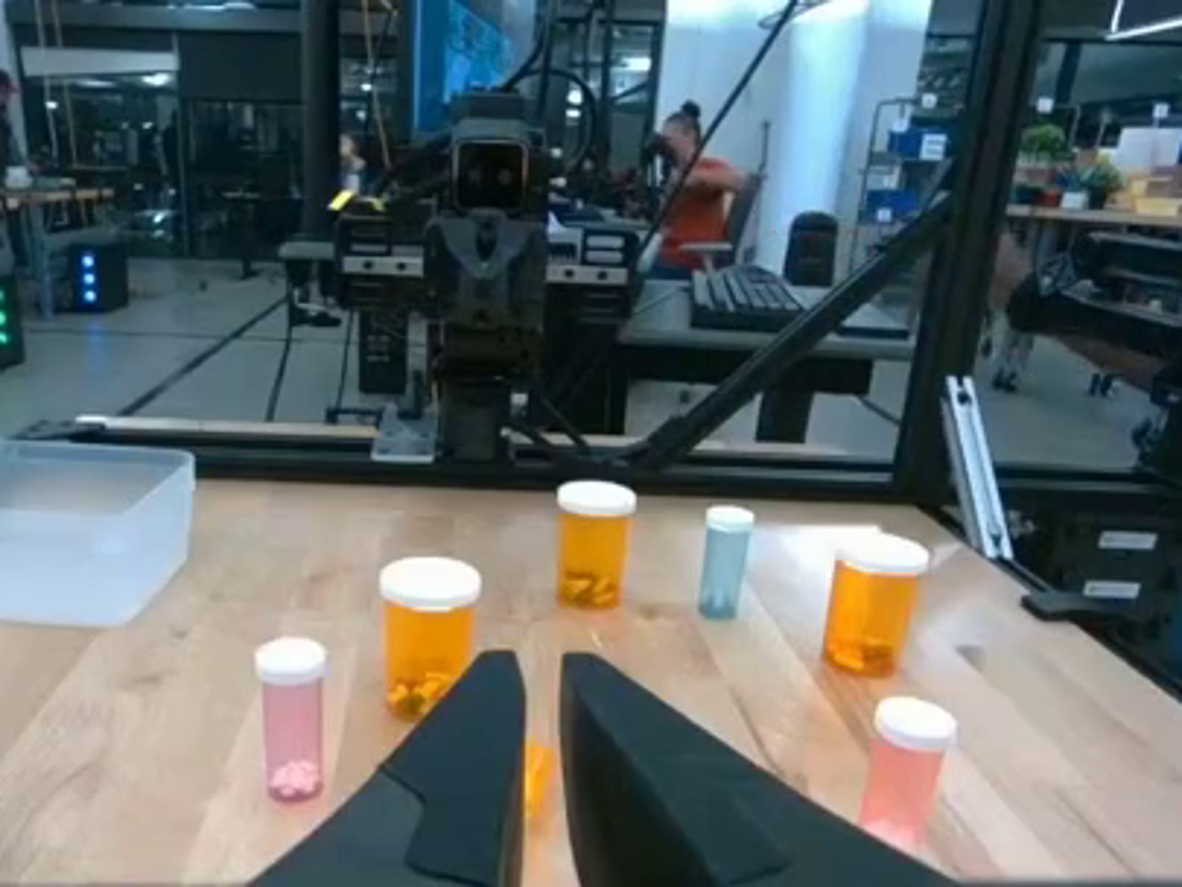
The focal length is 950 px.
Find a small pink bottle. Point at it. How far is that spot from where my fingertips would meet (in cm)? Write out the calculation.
Where the fingertips would meet: at (544, 699), depth ≈ 11.0 cm
Small pink bottle: at (290, 660), depth ≈ 35.8 cm
Forward = object depth - fingertip depth = 35.8 - 11.0 = 24.8 cm
Right of the fingertips ≈ -7.3 cm
Down from the fingertips ≈ 2.9 cm
Total distance = √(forward² + right² + down²) = √(24.8² + (-7.3)² + 2.9²) = 26.0 cm
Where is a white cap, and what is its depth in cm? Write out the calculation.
Location: (433, 585)
Edges: (380, 585), (480, 585)
Size in the image = 480 - 380 = 100 px
Actual size ≈ 4.4 cm
Depth = focal length · actual size / size in the image = 950 · 4.4 / 100 = 41.8 cm
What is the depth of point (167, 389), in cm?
393.7
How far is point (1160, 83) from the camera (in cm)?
460.8
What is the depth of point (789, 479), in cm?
75.8
